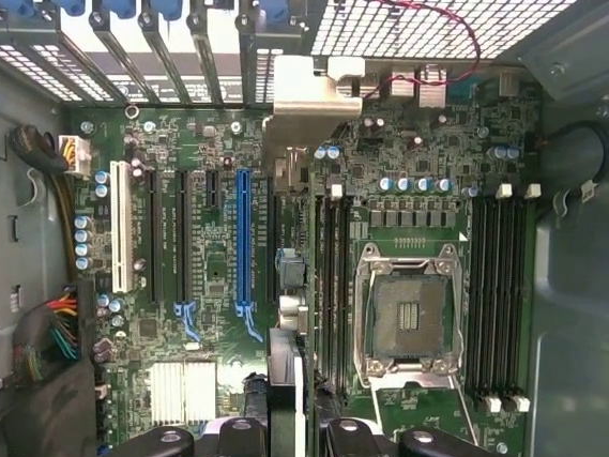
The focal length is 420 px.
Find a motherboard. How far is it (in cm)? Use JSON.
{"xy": [396, 227], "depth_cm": 29.2}
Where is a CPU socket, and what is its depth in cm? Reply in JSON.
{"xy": [408, 296], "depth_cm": 29.5}
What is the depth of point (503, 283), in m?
0.294
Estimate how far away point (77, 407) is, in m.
0.246
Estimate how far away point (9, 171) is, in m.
0.224
